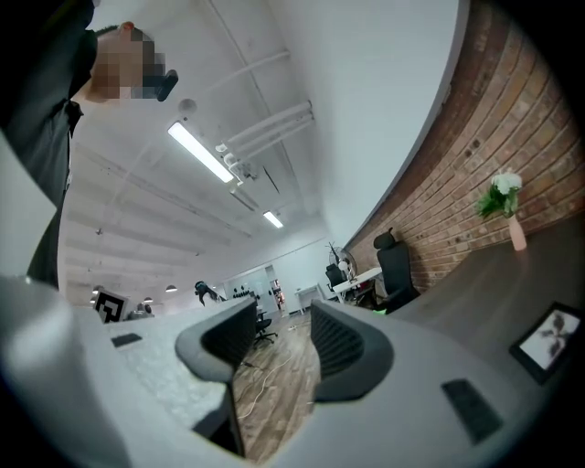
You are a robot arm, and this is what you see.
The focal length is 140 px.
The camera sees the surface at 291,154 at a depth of 2.37 metres.
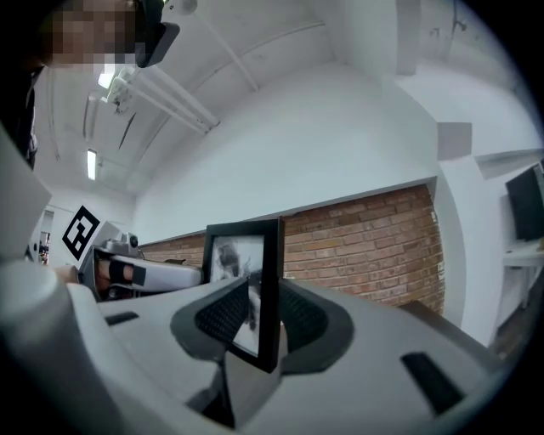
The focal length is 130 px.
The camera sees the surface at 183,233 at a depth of 1.20 metres.
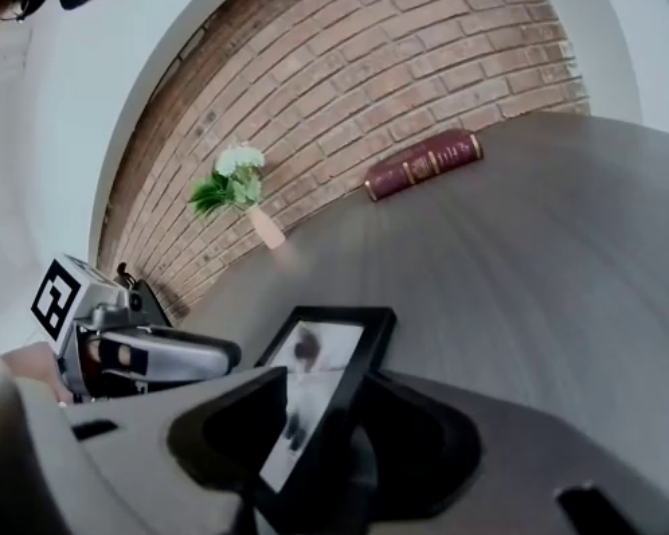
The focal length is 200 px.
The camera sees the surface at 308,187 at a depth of 0.59 metres.
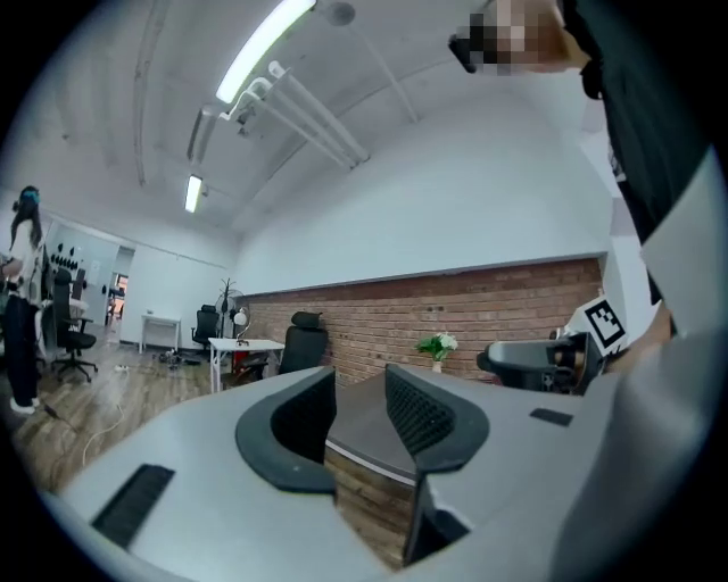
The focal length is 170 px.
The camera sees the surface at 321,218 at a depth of 1.87 metres.
